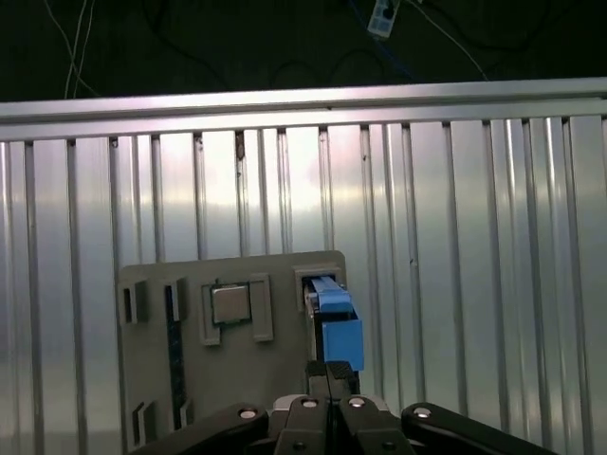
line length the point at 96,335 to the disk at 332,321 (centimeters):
26.1
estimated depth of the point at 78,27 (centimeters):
118.0
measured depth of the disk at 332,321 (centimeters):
19.8
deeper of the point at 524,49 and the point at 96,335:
point at 524,49
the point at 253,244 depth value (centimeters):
35.4
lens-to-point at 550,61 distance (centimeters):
120.7
